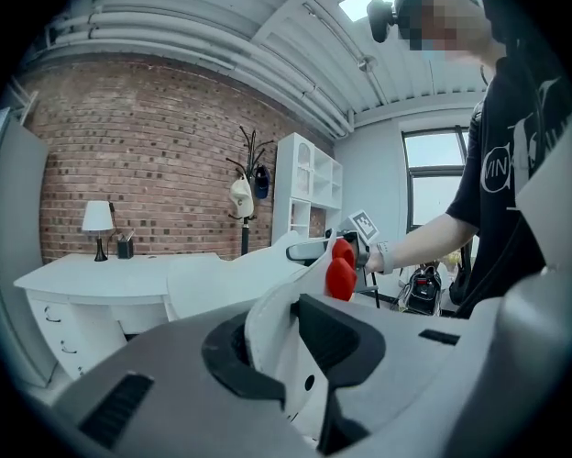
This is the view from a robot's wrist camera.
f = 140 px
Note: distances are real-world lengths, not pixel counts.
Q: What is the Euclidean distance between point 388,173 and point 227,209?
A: 6.8 feet.
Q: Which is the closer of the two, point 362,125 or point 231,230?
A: Point 231,230.
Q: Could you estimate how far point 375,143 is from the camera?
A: 5.5 feet.
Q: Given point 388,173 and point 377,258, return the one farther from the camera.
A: Point 388,173.
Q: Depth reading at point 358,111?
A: 5.5 feet.
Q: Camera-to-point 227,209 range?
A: 3.9 feet.
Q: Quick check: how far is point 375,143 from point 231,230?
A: 7.6 feet.
